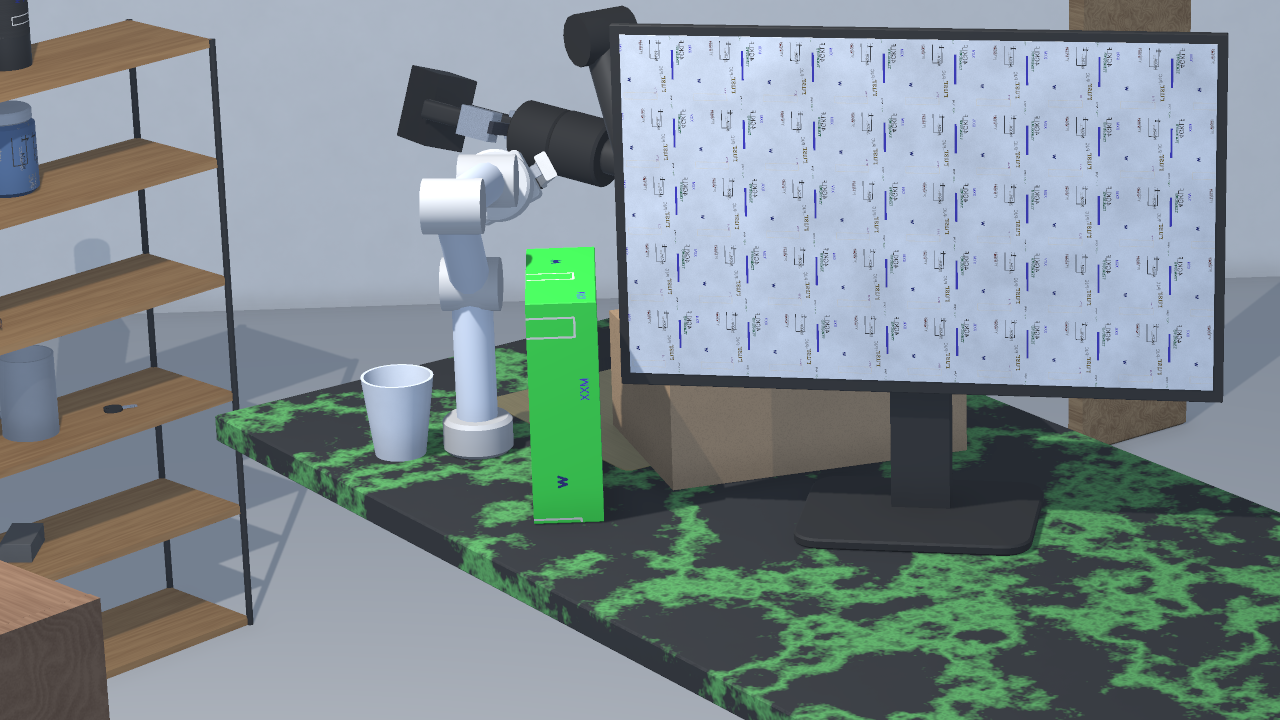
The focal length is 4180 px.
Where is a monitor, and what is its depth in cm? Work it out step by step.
Position in the image: (921, 236)
Endpoints: (618, 286), (1224, 295)
Span in pixels = sqrt((1224 - 618)^2 + (295 - 286)^2) = 606 px
True span: about 55.7 cm
Depth = focal length * true span / span in pixels = 4180 * 55.7 / 606 = 384.2 cm
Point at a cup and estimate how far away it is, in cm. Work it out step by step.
Position in the image: (398, 409)
Endpoints: (396, 364), (396, 461)
Span in pixels = 461 - 364 = 97 px
True span: about 10.1 cm
Depth = focal length * true span / span in pixels = 4180 * 10.1 / 97 = 435.2 cm
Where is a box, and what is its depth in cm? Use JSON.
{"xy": [439, 92], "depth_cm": 465.0}
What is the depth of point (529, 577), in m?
3.791
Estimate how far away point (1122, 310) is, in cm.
379.0
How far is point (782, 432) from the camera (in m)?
4.004
